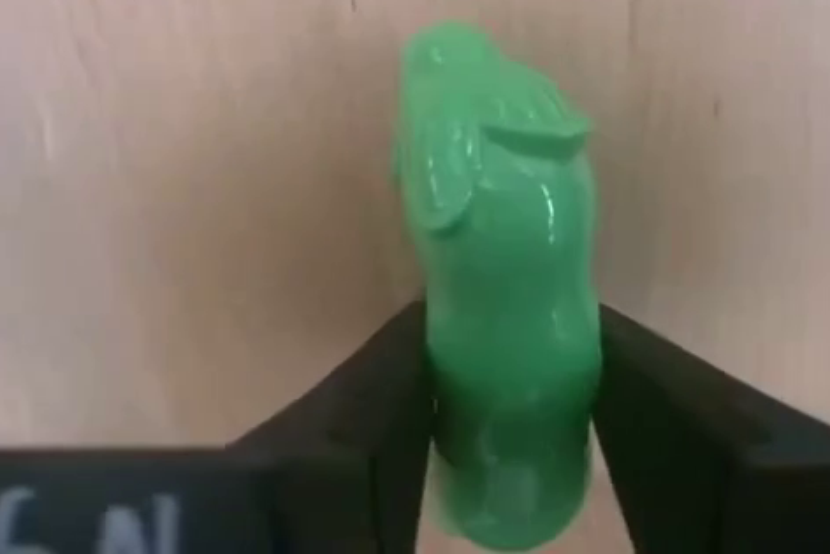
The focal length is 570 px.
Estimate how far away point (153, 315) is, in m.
0.093
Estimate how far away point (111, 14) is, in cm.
7.8
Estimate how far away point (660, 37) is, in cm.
8.6
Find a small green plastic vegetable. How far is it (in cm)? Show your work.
Position in the image: (491, 160)
Edges: (426, 290), (591, 279)
Apparent size = √((591 − 426)² + (290 − 279)²) = 165 px
True size ≈ 2.4 cm
Distance = focal length × true size / apparent size = 570 × 2.4 / 165 = 8.3 cm
